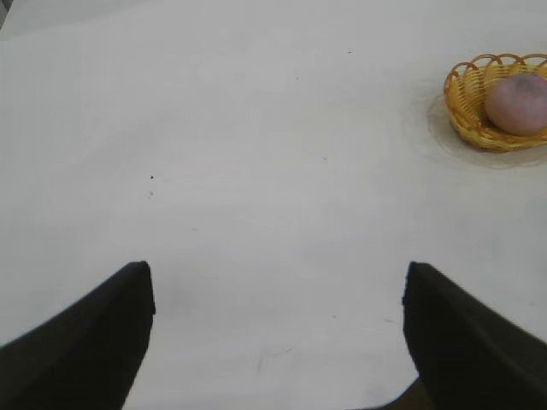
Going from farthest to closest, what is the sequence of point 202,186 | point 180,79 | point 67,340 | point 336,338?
point 180,79
point 202,186
point 336,338
point 67,340

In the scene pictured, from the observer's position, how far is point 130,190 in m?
0.424

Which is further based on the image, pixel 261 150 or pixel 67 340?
pixel 261 150

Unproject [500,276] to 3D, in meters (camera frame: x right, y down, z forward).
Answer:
(0.188, 0.070, 0.377)

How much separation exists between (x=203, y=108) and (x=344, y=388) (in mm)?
317

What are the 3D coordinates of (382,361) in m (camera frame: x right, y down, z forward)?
(0.079, 0.128, 0.338)

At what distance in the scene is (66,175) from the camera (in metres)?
0.432

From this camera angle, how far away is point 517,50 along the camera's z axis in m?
0.560

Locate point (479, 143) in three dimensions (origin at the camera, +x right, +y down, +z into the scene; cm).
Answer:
(19.7, -4.9, 43.7)

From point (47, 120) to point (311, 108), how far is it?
0.284m

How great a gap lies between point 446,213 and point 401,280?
0.329 metres

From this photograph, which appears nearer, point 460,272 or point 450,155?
point 460,272

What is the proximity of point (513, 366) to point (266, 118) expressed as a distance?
0.428 meters

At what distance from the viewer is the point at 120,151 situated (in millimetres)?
451

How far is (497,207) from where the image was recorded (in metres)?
0.419

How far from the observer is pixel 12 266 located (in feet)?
1.234

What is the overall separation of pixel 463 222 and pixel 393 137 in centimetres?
11.7

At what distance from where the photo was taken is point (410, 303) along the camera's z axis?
0.111 meters

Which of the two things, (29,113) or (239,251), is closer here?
(239,251)

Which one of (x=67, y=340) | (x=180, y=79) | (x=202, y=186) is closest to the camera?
(x=67, y=340)

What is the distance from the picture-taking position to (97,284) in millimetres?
369

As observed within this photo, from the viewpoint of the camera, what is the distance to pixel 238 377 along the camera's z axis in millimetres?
329

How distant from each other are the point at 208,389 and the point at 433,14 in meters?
0.543
